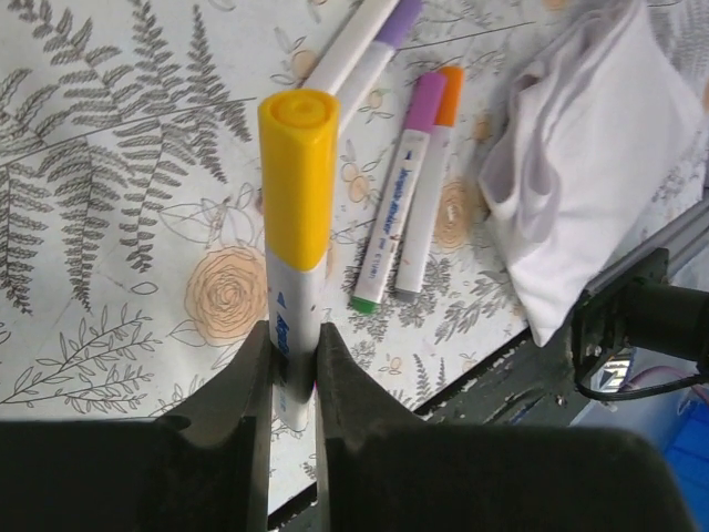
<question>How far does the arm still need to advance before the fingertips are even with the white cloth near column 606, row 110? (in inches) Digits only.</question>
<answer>7.8</answer>
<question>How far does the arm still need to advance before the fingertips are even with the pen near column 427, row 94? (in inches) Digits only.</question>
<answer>5.3</answer>
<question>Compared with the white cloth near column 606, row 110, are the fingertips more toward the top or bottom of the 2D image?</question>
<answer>bottom</answer>
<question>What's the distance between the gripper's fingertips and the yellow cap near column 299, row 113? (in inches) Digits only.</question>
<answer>3.7</answer>
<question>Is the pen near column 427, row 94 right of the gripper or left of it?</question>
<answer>right</answer>
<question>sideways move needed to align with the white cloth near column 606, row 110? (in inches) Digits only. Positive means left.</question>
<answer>-7.9</answer>
